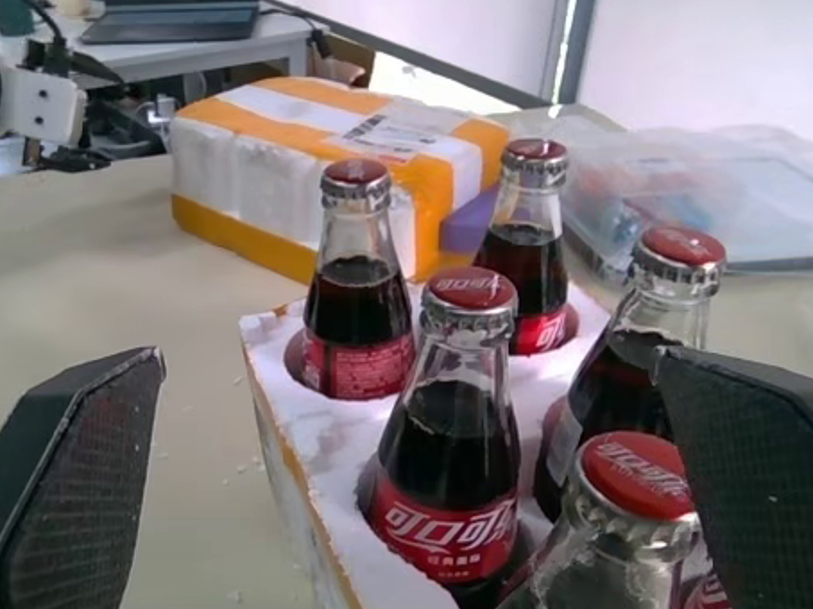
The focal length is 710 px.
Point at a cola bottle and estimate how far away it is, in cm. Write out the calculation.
Location: (441, 479)
Opposite edges: (380, 440), (518, 444)
Span in pixels = √((518 - 380)² + (444 - 440)²) = 138 px
Actual span ≈ 4.5 cm
Distance from the camera = focal length × actual span / span in pixels = 710 × 4.5 / 138 = 23.2 cm
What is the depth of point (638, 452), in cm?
15.2
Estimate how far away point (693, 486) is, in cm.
9.1
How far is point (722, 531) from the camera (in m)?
0.08
